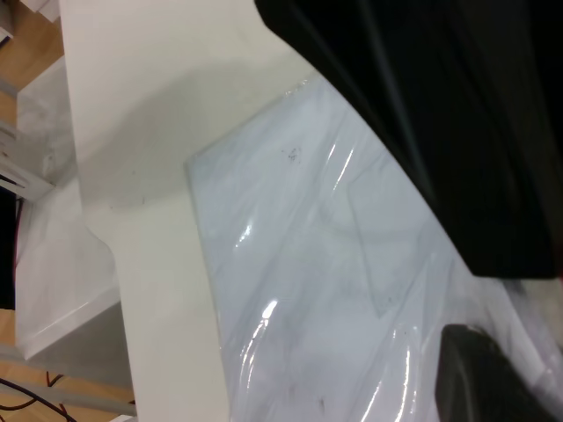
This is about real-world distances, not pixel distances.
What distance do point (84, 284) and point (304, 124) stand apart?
24.93 inches

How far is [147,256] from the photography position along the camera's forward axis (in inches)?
14.84

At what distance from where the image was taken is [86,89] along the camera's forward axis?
1.710 feet

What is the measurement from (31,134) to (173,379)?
104.7cm

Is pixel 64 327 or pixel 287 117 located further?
pixel 64 327

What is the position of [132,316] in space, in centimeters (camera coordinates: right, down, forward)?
(-9.6, 6.8, 35.8)

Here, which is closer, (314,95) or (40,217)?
(314,95)

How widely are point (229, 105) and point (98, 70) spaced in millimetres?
194

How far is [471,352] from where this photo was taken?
0.108 m

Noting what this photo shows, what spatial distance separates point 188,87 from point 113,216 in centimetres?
12.0

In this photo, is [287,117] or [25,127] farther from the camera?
[25,127]

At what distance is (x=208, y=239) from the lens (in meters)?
0.354

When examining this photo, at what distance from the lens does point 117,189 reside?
42.9cm

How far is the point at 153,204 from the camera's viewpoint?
15.62 inches

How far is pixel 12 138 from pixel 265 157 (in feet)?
3.194

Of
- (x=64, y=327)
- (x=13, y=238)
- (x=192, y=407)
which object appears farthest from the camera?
(x=13, y=238)

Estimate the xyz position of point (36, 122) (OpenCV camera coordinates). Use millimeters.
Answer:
(-544, -211, 1222)

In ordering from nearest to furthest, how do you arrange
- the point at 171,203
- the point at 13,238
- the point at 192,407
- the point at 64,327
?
the point at 192,407, the point at 171,203, the point at 64,327, the point at 13,238

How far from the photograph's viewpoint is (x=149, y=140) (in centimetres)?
43.3

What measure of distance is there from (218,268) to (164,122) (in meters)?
0.153

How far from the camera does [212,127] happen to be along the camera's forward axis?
398mm

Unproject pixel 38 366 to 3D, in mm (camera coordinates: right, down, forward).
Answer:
(-392, 248, 888)

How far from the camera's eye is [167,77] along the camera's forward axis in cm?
45.5
